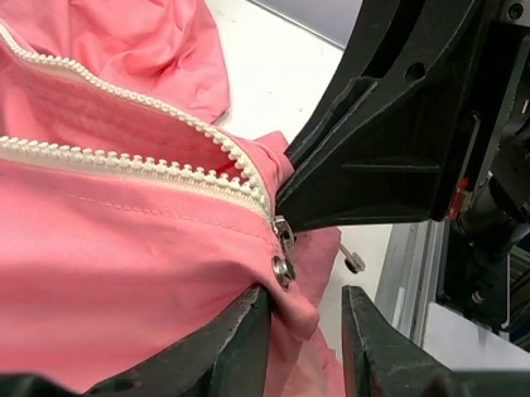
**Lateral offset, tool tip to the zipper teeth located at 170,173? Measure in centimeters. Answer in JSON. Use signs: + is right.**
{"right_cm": -3.3}

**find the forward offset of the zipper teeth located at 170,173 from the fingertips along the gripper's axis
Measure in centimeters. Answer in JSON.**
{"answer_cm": 1.2}

